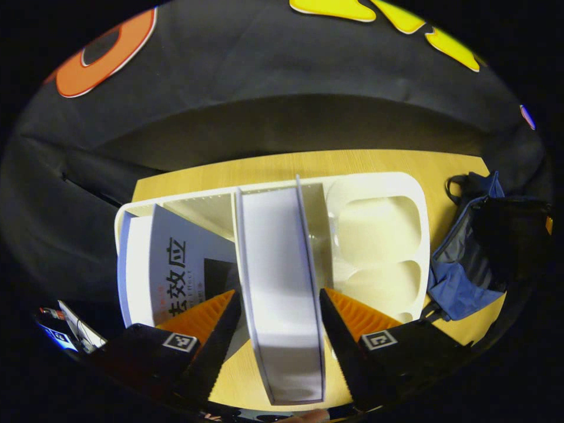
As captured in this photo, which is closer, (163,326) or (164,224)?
(163,326)

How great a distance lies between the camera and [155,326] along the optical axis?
66 mm

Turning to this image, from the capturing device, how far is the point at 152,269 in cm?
8.1

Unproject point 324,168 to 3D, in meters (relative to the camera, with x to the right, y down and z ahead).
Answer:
(0.087, -0.102, 0.372)

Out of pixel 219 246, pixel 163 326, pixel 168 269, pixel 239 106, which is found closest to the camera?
pixel 163 326

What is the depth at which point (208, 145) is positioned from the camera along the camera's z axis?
32.0cm

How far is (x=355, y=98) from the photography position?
21.8cm

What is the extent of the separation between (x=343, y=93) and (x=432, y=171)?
345mm

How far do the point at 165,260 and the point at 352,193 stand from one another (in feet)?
0.493

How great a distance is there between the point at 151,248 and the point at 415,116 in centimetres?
42.3

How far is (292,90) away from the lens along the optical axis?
0.674ft

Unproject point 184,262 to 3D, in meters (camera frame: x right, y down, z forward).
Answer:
(-0.068, 0.040, 0.113)

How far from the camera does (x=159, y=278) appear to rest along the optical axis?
0.276 feet

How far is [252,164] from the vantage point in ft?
1.268

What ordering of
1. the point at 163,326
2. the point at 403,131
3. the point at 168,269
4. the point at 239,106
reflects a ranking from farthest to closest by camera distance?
the point at 403,131 → the point at 239,106 → the point at 168,269 → the point at 163,326

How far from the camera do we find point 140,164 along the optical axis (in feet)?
1.105

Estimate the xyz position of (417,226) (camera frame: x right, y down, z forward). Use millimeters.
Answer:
(125, 15, 139)

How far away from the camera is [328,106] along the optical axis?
0.239 meters

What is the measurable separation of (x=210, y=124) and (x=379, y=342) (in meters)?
0.346

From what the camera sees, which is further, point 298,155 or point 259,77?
point 298,155

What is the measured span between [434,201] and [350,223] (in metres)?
0.356

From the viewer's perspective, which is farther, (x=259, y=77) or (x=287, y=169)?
(x=287, y=169)

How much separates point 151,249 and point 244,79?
0.780 feet
